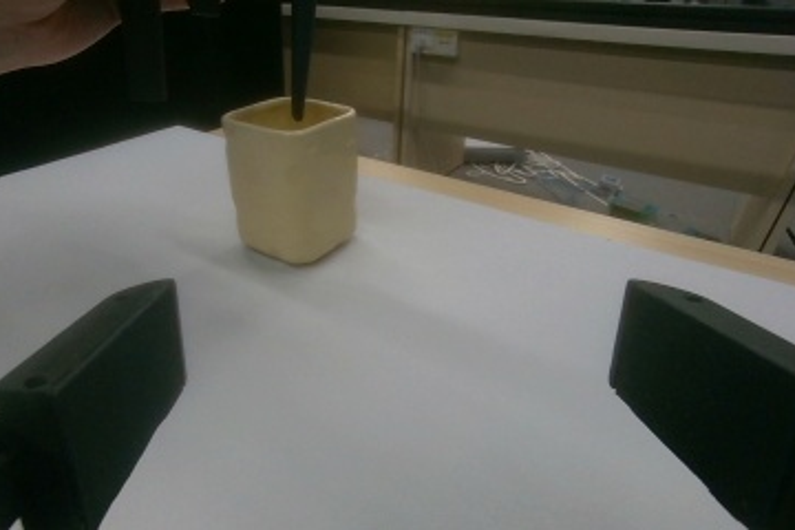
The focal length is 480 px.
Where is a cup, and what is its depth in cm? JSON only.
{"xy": [290, 157], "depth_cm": 32.9}
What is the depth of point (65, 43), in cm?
28.2
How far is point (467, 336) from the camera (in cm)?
31.0
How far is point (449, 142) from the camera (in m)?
2.20
